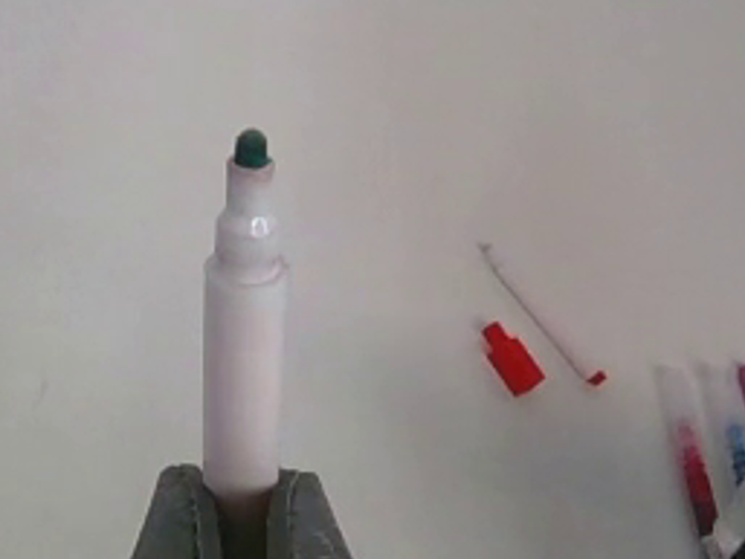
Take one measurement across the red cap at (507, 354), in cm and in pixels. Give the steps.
True size ≈ 3.5 cm
Opposite edges: (487, 325), (532, 389)
Size in the image = √((532 − 487)² + (389 − 325)²) = 78 px
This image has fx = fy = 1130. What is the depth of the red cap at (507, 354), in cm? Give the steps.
Distance from the camera = focal length × true size / size in the image = 1130 × 3.5 / 78 = 50.7 cm
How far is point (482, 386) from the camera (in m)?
0.504
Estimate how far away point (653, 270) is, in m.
0.574
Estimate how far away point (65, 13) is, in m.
0.530
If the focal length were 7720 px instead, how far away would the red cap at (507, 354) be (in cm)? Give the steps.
Distance from the camera = focal length × true size / size in the image = 7720 × 3.5 / 78 = 346.4 cm
